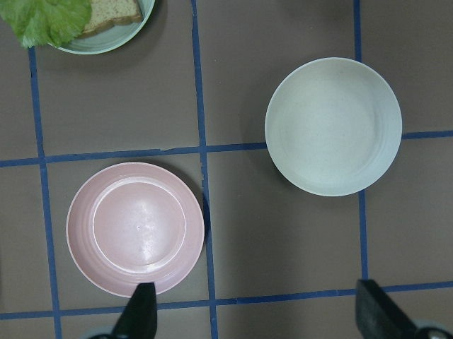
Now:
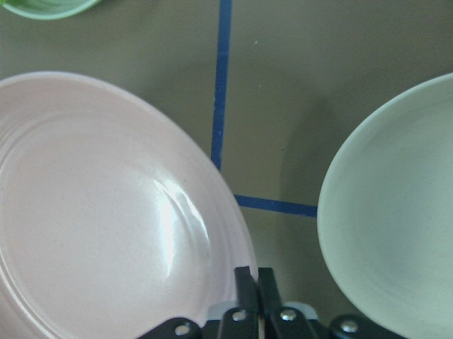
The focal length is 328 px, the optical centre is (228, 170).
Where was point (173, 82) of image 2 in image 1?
[170, 86]
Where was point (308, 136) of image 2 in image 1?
[250, 104]
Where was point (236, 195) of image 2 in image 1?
[216, 145]
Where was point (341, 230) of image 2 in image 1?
[278, 147]
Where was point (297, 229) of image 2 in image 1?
[254, 157]
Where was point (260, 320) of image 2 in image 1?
on the gripper
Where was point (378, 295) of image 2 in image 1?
[303, 179]
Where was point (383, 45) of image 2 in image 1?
[277, 55]
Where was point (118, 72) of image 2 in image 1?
[134, 85]
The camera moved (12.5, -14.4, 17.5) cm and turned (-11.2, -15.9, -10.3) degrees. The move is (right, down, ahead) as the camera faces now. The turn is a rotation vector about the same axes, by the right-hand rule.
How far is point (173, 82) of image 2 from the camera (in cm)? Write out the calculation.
Same point in image 1: (170, 86)
Lens distortion: small
With the camera's turn undone = (170, 86) rotated by (11.2, 15.9, 10.3) degrees = (284, 12)
Disparity in x = 284 - 173 = 111 px
Pixels from centre = 284 - 228 = 56 px
Depth = (focal length · move right - pixels from centre · move ahead) / disparity = (328 · 12.5 - 56 · 17.5) / 111 = (4100 - 980) / 111 = 3120 / 111 = 28.1 cm
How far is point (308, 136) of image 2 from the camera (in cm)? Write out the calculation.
Same point in image 1: (250, 104)
Lens distortion: small
With the camera's turn undone = (250, 104) rotated by (11.2, 15.9, 10.3) degrees = (370, 41)
Disparity in y = 41 - 136 = -95 px
Pixels from centre = 41 - 170 = -129 px
Depth = (focal length · move down - pixels from centre · move ahead) / disparity = (328 · (-14.4) - (-129) · 17.5) / (-95) = (-4723.2 - (-2257.5)) / (-95) = -2465.7 / (-95) = 26.0 cm
